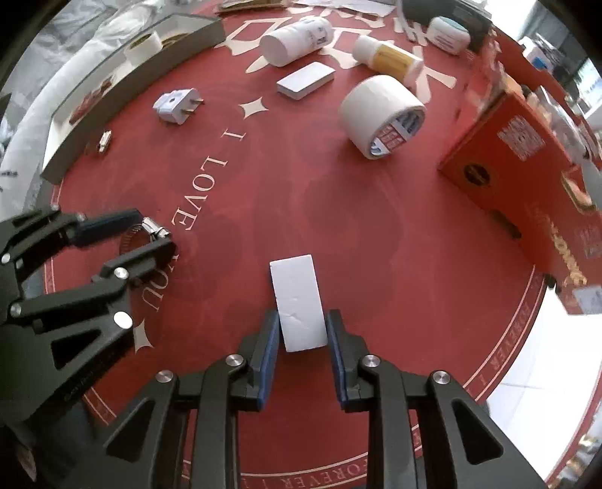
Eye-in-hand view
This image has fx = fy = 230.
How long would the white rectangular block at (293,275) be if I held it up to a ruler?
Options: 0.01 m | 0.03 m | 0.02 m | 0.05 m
0.05 m
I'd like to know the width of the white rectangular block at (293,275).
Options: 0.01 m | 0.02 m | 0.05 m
0.02 m
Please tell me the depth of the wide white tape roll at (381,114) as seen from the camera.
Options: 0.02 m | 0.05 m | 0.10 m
0.10 m
